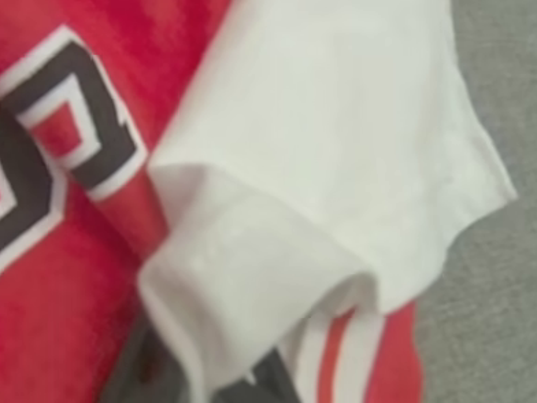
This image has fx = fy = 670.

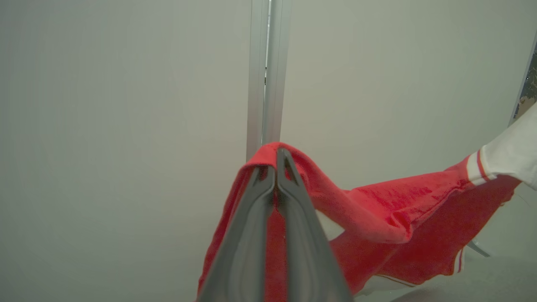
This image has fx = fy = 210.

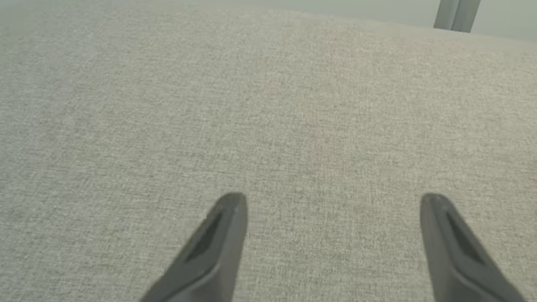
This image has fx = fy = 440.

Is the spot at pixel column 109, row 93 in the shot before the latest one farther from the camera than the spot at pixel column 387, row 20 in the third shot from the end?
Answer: Yep
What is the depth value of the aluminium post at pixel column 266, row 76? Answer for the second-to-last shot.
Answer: 38.4 centimeters
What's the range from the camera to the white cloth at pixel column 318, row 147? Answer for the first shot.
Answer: 10.8 centimeters
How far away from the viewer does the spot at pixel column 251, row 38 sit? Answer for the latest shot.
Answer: 37.9 centimeters
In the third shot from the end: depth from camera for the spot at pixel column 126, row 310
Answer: 9.9 centimeters
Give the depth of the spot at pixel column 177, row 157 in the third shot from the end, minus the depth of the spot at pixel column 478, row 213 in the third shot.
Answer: -11.7 centimeters
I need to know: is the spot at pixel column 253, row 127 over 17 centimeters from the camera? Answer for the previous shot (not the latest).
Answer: Yep
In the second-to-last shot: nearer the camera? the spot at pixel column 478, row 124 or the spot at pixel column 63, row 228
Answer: The spot at pixel column 63, row 228
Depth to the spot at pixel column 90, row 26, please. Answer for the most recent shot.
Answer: 39.7 centimeters
